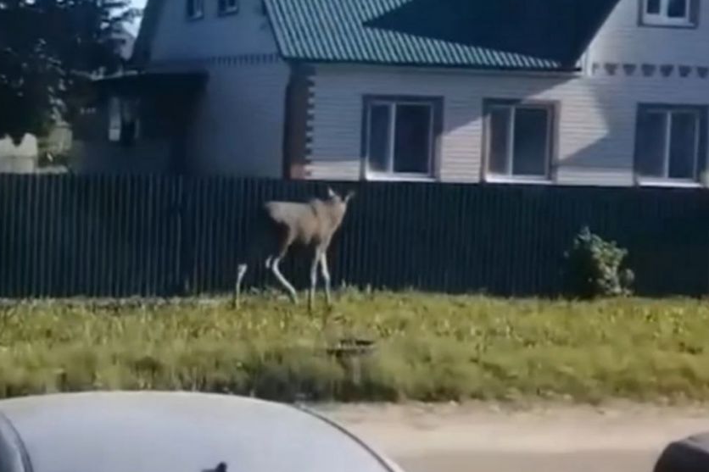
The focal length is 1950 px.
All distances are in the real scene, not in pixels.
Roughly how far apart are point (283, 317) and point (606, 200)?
8305mm

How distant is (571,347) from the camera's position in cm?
1917

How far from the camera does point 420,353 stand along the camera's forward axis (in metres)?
17.6

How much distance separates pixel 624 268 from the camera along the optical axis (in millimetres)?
28509

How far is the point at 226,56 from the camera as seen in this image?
3698 centimetres

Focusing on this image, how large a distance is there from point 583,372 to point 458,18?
17.7 meters

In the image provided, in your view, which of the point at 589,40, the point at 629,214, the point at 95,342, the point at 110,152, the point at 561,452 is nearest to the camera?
the point at 561,452

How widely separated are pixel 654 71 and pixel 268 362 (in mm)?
19973

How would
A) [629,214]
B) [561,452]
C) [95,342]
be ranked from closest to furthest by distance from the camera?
[561,452]
[95,342]
[629,214]

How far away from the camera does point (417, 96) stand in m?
34.0

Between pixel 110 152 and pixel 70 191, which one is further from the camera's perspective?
pixel 110 152

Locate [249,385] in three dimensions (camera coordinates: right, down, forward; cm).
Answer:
(-87, 125, 1630)

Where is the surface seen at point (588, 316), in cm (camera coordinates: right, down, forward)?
(277, 95, 2319)

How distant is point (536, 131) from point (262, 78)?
16.5ft

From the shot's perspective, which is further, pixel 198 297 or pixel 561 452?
pixel 198 297

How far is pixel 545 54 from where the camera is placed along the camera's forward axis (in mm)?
34397

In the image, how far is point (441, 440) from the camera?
1505 cm

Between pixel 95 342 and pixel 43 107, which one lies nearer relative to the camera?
pixel 95 342

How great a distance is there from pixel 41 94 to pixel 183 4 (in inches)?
137

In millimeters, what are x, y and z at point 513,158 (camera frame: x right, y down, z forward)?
(2837, -1393, 34873)

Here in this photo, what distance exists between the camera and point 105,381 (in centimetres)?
1592

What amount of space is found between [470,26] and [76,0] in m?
9.70

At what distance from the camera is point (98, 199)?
26.4 metres
